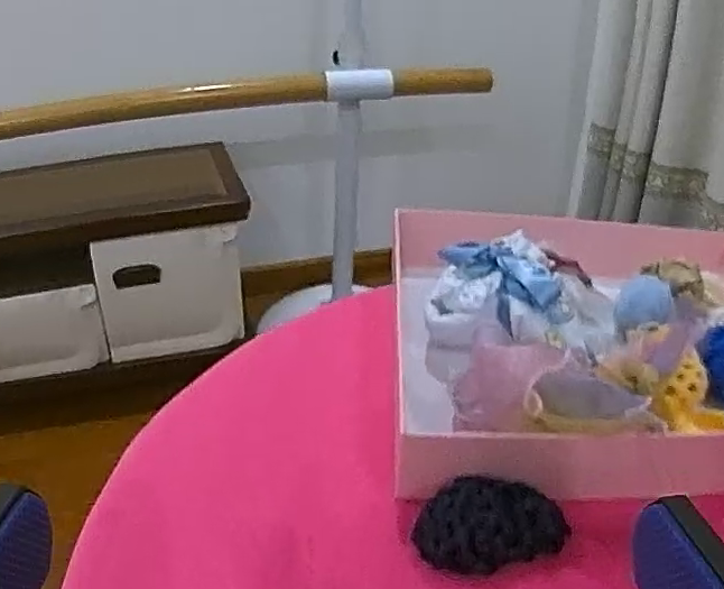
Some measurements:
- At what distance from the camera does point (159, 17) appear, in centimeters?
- Somewhere near 140.2 cm.
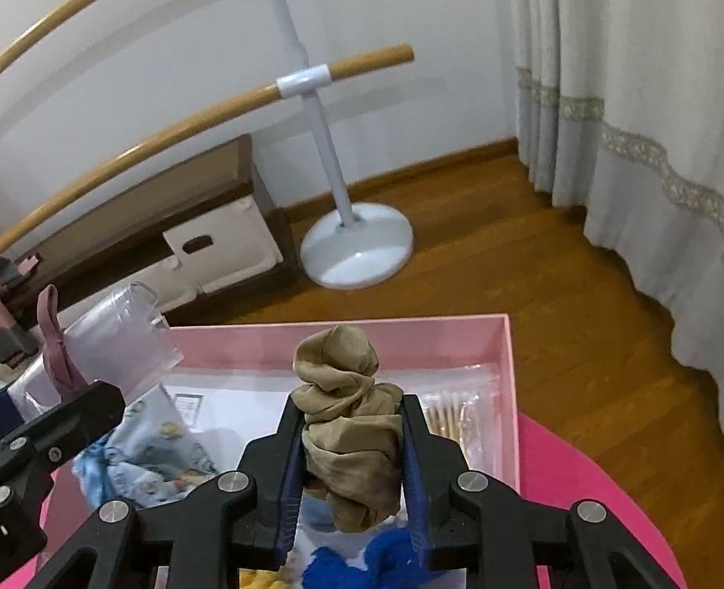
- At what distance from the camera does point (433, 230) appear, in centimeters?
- Somewhere near 137.1 cm.
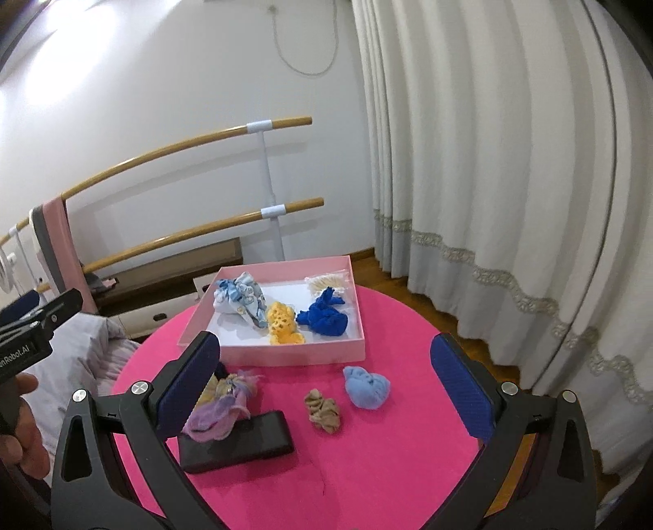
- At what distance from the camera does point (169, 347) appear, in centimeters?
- Somewhere near 38.7 cm.
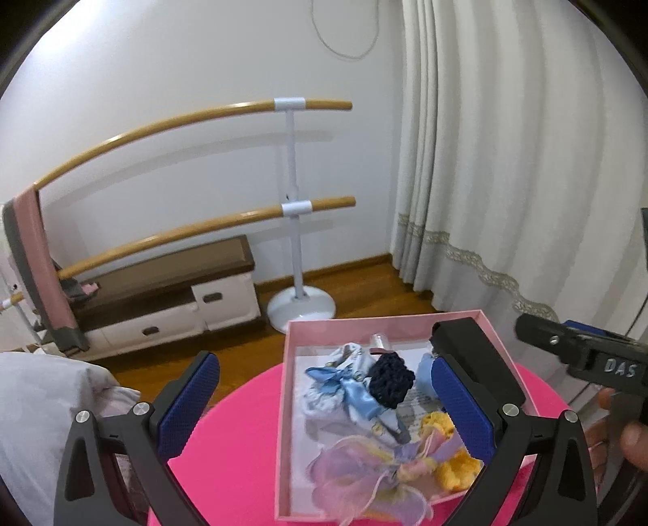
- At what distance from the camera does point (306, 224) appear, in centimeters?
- Somewhere near 138.9 cm.
